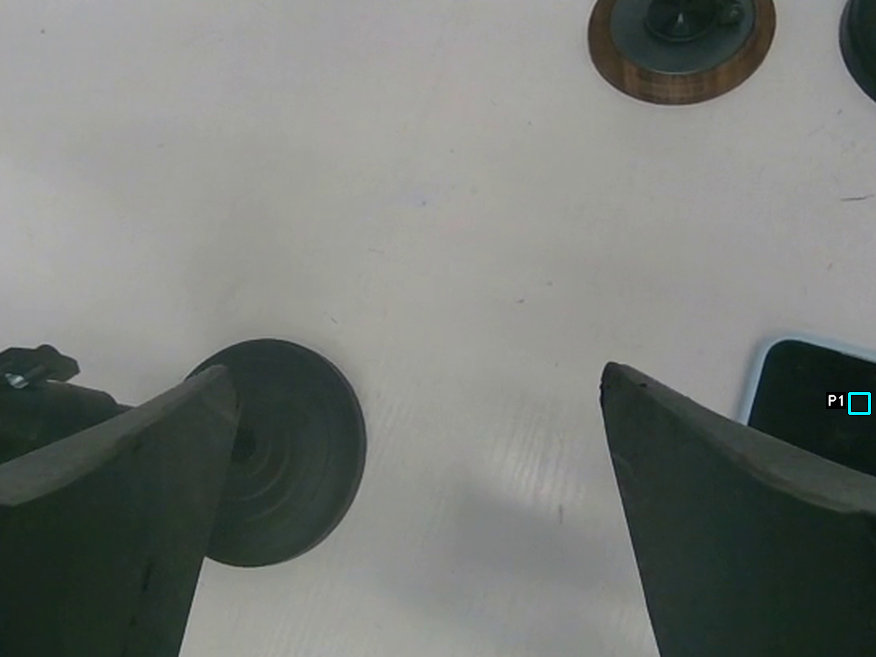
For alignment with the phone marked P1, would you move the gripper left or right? Right.
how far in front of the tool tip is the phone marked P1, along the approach About 5.0cm.
